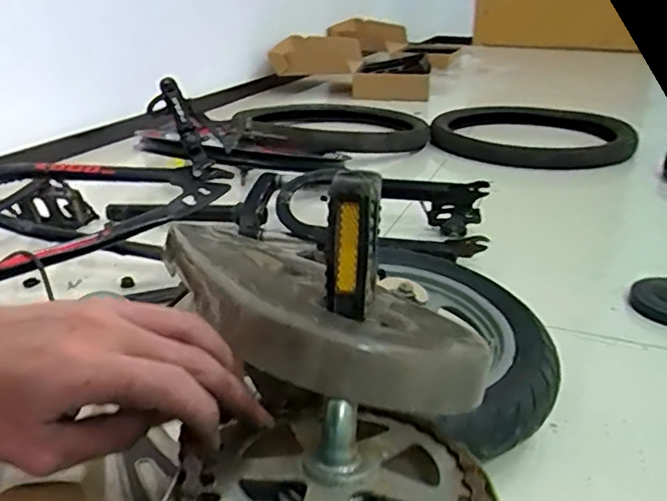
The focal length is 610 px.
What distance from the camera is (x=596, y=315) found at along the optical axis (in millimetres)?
794

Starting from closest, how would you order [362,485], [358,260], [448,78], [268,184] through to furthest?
1. [362,485]
2. [358,260]
3. [268,184]
4. [448,78]

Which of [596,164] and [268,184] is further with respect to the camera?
[596,164]

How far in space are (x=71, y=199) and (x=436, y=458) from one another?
822mm

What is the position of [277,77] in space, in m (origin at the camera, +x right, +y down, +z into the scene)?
(-0.189, -0.581, 2.050)

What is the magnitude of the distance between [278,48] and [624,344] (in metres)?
1.541

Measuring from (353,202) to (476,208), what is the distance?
0.703 metres

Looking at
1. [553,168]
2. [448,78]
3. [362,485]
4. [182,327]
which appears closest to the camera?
[362,485]

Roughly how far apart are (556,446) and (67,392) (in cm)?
45.3

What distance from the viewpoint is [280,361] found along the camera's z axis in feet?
0.889

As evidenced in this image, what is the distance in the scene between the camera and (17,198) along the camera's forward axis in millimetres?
917

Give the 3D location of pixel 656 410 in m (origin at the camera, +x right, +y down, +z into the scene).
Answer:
(0.312, 0.154, 0.589)

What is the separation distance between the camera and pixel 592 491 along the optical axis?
50.0 centimetres

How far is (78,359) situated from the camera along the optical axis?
247 mm

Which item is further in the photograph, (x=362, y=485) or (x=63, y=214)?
(x=63, y=214)

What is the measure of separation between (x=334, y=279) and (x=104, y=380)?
0.384 ft

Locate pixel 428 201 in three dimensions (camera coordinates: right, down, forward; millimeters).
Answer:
(148, -76, 954)

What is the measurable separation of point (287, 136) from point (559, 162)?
60.3 centimetres

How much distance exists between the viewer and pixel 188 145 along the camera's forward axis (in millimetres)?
714

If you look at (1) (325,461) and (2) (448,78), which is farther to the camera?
(2) (448,78)

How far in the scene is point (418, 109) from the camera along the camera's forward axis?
1831 mm

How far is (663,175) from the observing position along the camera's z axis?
1312 mm

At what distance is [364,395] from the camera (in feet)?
0.844
